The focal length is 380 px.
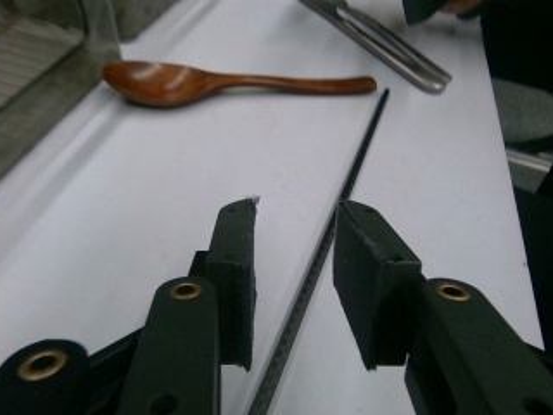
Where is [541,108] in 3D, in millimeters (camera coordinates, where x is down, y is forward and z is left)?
(-360, 1383, -958)

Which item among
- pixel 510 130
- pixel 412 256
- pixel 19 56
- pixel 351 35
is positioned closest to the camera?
pixel 412 256

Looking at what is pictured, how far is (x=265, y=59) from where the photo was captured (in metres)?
0.281

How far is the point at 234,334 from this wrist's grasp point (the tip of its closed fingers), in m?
0.043

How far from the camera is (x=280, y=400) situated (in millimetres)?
135

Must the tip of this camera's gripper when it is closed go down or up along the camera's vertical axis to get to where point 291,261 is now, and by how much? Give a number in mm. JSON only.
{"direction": "down", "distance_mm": 18}

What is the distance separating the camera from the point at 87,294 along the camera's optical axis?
0.497 feet

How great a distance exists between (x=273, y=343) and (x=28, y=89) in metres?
0.172

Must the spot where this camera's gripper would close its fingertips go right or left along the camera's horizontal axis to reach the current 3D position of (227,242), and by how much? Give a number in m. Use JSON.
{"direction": "left", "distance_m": 0.017}

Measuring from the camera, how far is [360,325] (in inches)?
3.31

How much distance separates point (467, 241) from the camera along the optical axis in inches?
7.64

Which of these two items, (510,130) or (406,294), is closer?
(406,294)

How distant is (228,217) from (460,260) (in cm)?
13.9

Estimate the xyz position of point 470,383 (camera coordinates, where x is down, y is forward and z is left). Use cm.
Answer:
(2.4, 5.2, -2.7)

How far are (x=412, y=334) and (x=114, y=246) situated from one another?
0.136 m

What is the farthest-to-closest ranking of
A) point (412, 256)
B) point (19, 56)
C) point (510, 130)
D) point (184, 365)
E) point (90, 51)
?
point (510, 130) → point (90, 51) → point (19, 56) → point (412, 256) → point (184, 365)

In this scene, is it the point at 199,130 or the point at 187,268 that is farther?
the point at 199,130

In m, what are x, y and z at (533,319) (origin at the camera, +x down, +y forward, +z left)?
(0.050, 0.170, -0.114)

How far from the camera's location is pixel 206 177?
200 mm

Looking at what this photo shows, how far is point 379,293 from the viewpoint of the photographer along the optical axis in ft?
0.249

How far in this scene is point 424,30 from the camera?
1.131 feet

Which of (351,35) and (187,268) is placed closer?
(187,268)

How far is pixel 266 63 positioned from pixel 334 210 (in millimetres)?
143

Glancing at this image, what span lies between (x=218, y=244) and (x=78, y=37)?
0.194 m

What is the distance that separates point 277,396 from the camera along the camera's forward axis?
136 mm

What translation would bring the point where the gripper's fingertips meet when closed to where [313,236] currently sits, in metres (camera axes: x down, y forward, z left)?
(0.007, 0.071, -0.012)

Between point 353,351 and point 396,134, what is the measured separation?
5.80 inches
